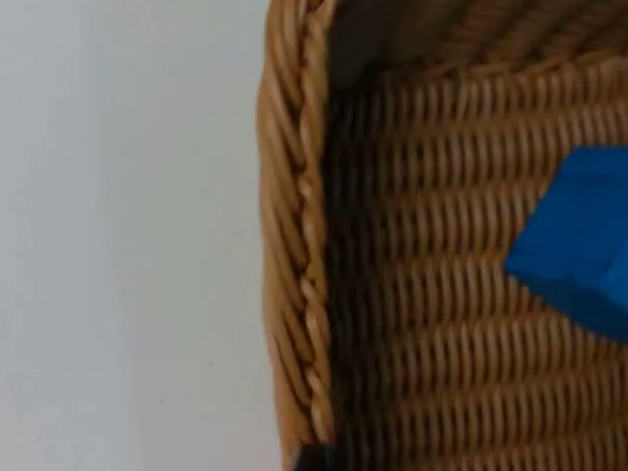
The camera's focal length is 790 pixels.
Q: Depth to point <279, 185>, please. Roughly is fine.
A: From the viewpoint of this photo, point <279, 185> is 170 millimetres away.
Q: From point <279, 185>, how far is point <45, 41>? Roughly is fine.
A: The segment joining point <279, 185> and point <45, 41> has a length of 106 millimetres.
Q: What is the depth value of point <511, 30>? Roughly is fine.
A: Point <511, 30> is at a depth of 251 millimetres.
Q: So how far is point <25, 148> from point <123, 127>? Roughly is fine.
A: Straight-line distance, point <25, 148> to point <123, 127>: 30 millimetres.
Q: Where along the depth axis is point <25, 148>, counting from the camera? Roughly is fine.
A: Seen from the camera, point <25, 148> lies at a depth of 236 millimetres.
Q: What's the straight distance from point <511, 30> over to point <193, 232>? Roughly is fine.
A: The distance of point <511, 30> from point <193, 232> is about 119 millimetres.
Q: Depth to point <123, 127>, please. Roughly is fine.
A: From the viewpoint of this photo, point <123, 127> is 245 millimetres away.
